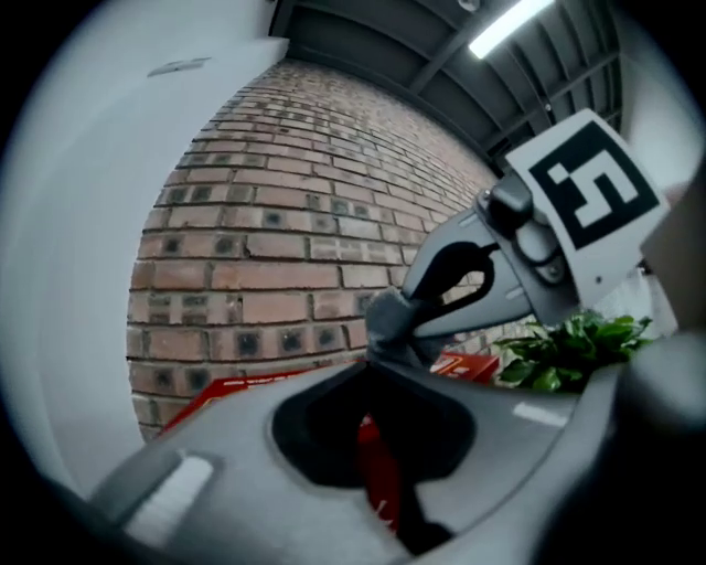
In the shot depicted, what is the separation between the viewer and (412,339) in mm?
127

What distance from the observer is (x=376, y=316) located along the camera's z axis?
5.42 inches

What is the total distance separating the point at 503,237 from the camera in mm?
90

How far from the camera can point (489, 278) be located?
102mm

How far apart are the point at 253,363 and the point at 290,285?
148 millimetres

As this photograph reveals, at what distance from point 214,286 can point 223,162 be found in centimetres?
30.7

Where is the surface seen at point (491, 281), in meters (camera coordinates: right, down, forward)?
(0.091, 0.001, 0.099)

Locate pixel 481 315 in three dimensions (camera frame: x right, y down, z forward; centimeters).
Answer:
(8.3, 2.4, 9.9)

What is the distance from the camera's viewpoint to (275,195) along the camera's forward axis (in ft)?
1.045

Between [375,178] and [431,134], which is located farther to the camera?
[431,134]

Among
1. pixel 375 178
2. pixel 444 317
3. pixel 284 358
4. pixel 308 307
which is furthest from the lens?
pixel 375 178

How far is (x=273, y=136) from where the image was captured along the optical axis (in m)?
0.360

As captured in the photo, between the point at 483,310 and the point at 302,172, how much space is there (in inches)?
18.12

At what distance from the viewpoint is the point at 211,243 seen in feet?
0.784

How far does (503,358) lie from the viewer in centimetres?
55.7

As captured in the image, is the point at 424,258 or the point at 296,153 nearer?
the point at 424,258

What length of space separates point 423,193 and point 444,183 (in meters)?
0.265

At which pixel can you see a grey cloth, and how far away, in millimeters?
(386, 326), 129 millimeters
